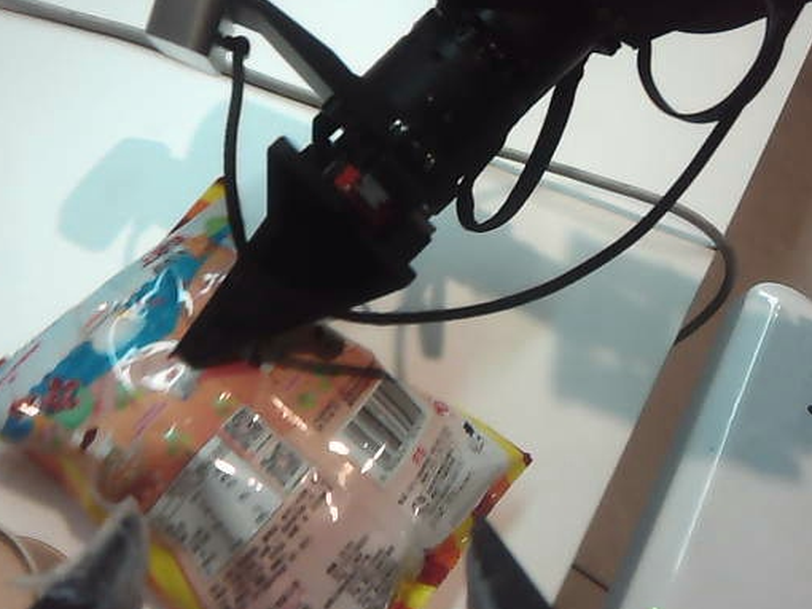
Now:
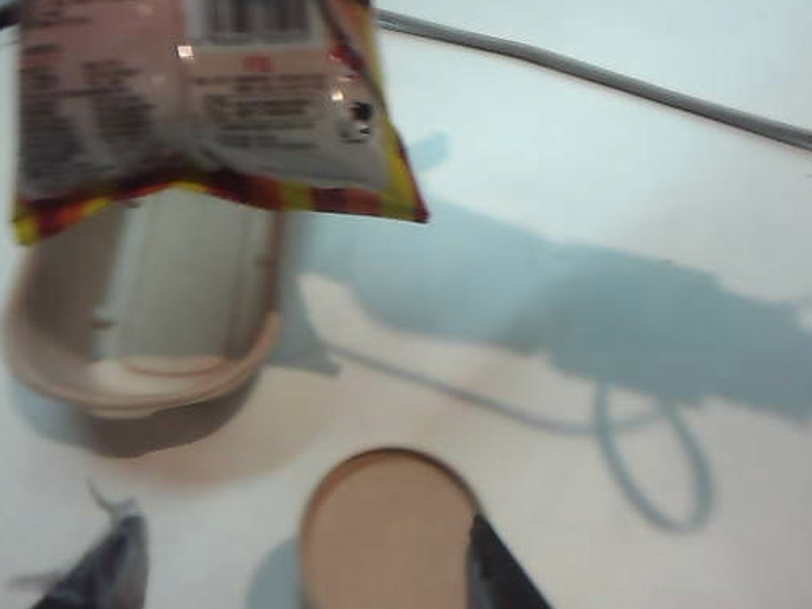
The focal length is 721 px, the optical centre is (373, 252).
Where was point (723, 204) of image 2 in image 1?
hidden
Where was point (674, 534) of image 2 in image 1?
hidden
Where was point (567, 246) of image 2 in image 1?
hidden
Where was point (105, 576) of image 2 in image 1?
on the gripper
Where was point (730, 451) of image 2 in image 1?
hidden
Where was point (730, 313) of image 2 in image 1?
hidden
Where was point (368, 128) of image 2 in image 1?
moved
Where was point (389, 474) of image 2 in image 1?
out of view
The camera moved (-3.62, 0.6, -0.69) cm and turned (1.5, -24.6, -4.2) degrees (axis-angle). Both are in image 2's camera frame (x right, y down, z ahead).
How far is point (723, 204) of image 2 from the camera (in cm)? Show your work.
Same point in image 1: hidden, so can't triangulate
Depth by eye ≈ 36.8 cm
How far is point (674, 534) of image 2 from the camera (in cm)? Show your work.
Same point in image 1: hidden, so can't triangulate
Depth by eye ≈ 28.5 cm
